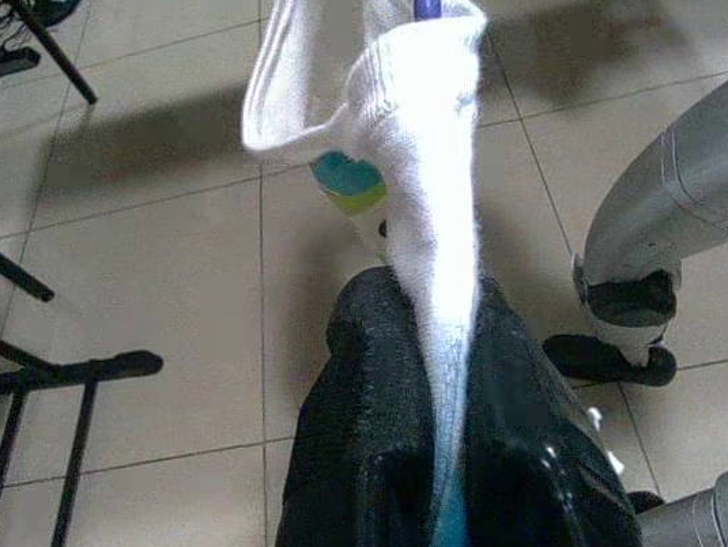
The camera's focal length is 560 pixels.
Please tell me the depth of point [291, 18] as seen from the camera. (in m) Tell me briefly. Point [291, 18] has a depth from the camera of 0.164 m.
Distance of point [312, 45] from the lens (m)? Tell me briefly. The range from the camera to point [312, 45] is 0.162 m.
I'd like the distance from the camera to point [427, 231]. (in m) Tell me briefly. The scene depth at point [427, 231] is 0.069 m.
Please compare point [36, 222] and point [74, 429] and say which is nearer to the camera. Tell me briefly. Depth-wise, of point [36, 222] and point [74, 429], the nearer is point [74, 429].
